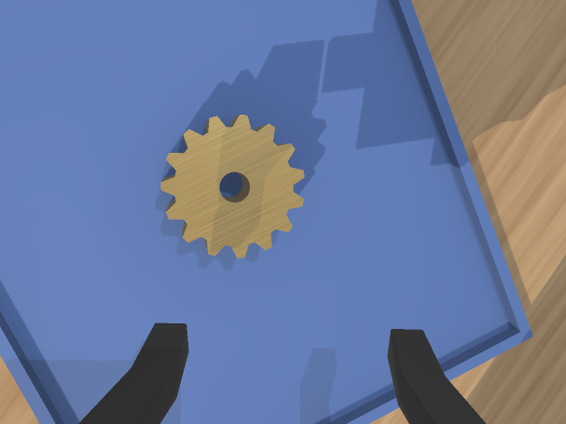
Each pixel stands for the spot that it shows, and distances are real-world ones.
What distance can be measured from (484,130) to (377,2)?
7.5 cm

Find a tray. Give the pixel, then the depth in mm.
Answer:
[262, 313], 230 mm

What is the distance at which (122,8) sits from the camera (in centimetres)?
20.6

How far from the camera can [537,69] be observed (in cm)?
24.5

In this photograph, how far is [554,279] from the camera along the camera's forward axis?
25.9cm

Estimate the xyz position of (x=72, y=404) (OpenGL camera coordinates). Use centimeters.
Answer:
(-8.6, -7.9, -21.9)

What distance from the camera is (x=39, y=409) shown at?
0.210m

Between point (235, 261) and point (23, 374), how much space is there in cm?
9.3

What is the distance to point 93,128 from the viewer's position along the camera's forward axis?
0.209 m

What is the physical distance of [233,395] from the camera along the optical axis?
0.760ft

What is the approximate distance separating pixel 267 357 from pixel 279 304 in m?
0.024

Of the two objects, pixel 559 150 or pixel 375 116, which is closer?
pixel 375 116

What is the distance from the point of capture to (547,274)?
0.847 ft

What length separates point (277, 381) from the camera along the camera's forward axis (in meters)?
0.235

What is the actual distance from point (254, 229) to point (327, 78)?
7.3cm

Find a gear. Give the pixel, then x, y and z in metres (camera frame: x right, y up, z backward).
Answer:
(255, 193), at (-0.010, 0.007, -0.200)

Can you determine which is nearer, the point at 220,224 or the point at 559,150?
the point at 220,224

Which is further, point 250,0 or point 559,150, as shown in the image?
point 559,150

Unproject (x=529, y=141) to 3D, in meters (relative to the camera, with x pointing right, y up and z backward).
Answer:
(0.113, 0.033, -0.249)
